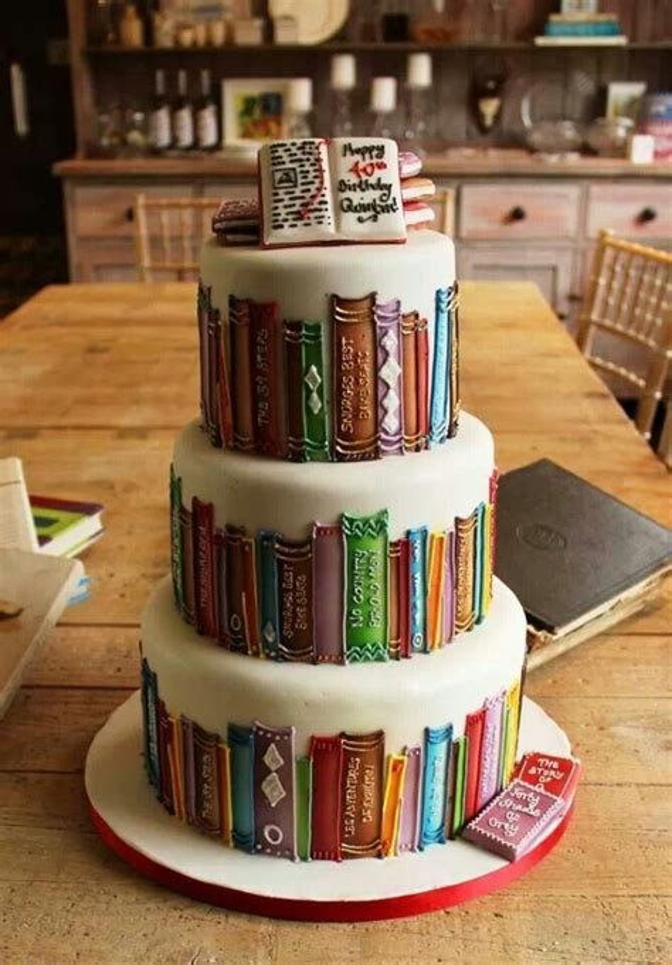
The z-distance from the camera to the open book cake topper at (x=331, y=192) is 1.087 metres.
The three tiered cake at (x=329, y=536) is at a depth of 1.094 metres.
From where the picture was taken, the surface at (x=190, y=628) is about 1.168 metres away.
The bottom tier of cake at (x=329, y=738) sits 1.103 metres from the camera.
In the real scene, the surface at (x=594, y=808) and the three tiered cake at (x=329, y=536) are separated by 0.286 metres, point to point.
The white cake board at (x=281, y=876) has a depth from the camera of 1.115 metres.
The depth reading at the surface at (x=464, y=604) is 1.156 metres.
